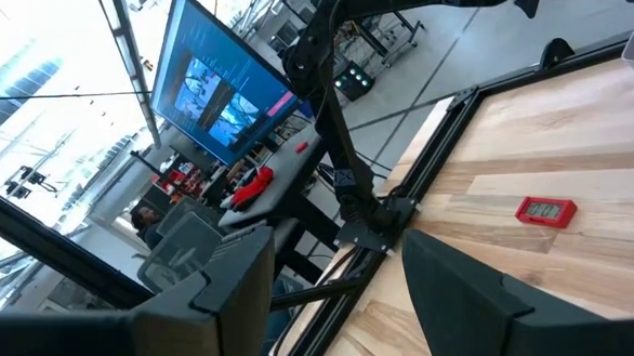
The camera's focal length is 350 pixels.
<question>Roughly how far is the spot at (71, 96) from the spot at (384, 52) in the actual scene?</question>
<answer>413 cm.</answer>
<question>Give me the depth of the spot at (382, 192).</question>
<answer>86 cm.</answer>
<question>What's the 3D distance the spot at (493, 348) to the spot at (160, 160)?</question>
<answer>452 cm.</answer>
